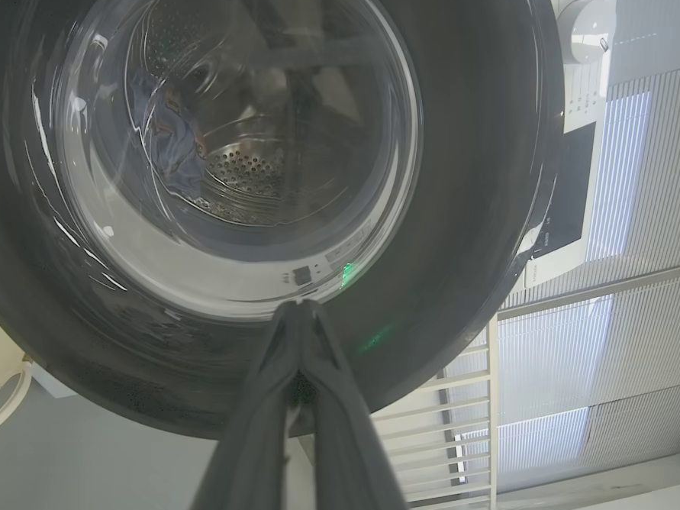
<question>For this image, is the camera closer to point (156, 464) or not, when compared with point (575, 153)?
Options: Yes | No</question>
<answer>No</answer>
<question>Find the distance between point (464, 383) and the camera.
Options: 146.8 cm | 97.5 cm</question>
<answer>146.8 cm</answer>
<question>Of point (572, 479) and point (102, 428), which sits deeper in the scene?
Options: point (572, 479) | point (102, 428)</question>
<answer>point (572, 479)</answer>
<question>Identify whichever of point (48, 485) and point (672, 427) lies farther from the camera.
Options: point (48, 485) | point (672, 427)</question>
<answer>point (672, 427)</answer>
<question>Taking depth into account, what's the distance between point (572, 479) and point (575, 153)?
Options: 433.2 cm | 1955.4 cm | 920.3 cm | 203.9 cm</question>
<answer>203.9 cm</answer>
<question>Tell me how far it is between point (156, 464) and point (464, 383).
Options: 111.4 cm | 78.6 cm</question>
<answer>111.4 cm</answer>
